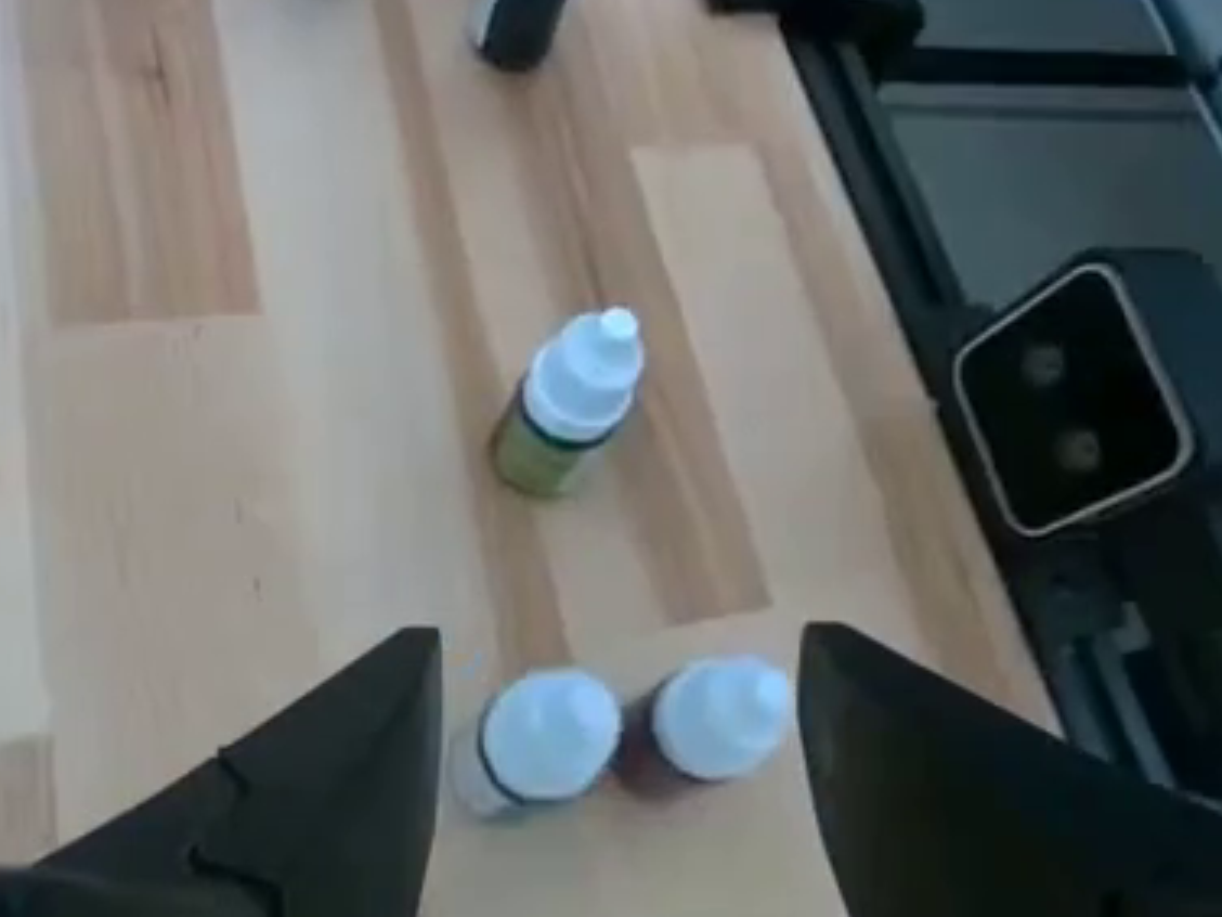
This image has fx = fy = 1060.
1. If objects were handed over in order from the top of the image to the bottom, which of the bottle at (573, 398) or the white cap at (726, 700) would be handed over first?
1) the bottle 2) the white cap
1)
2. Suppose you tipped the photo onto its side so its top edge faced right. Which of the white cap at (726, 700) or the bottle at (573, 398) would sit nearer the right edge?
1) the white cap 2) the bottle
2)
